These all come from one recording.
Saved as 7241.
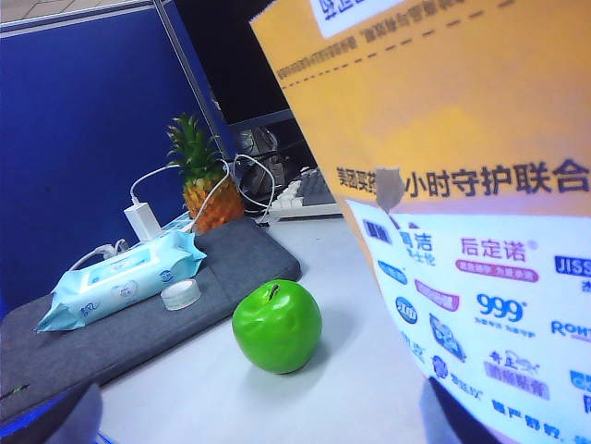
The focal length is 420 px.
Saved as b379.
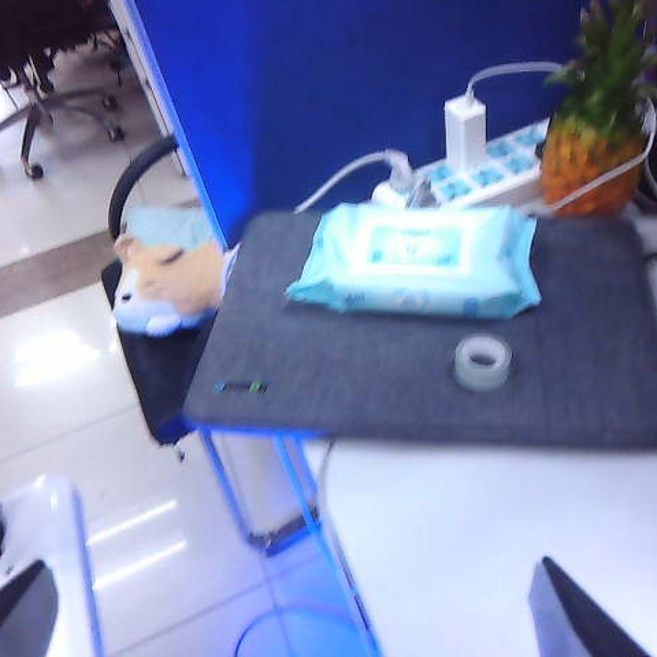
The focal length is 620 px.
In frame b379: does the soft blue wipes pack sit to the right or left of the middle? right
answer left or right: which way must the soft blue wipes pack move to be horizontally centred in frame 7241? right
